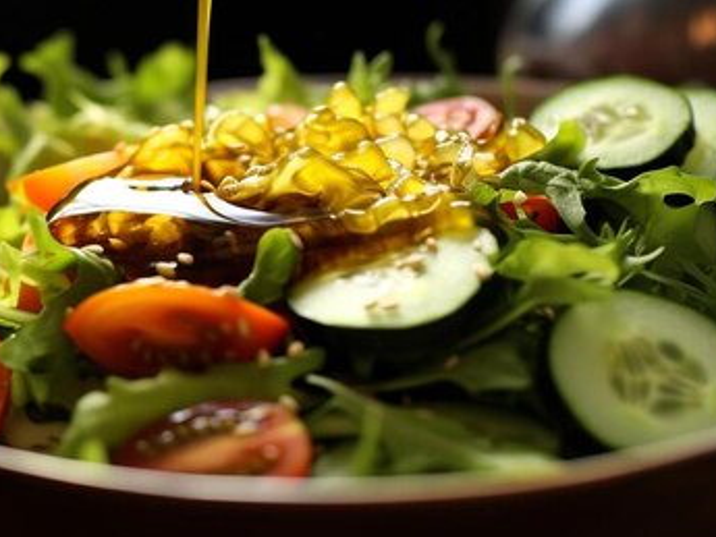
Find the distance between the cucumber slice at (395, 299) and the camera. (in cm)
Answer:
45
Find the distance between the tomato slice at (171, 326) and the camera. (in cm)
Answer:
45
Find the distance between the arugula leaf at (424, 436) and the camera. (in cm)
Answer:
43
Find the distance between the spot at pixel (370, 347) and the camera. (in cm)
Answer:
44
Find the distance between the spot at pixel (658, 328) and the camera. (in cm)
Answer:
44
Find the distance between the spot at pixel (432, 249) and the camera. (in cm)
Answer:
46
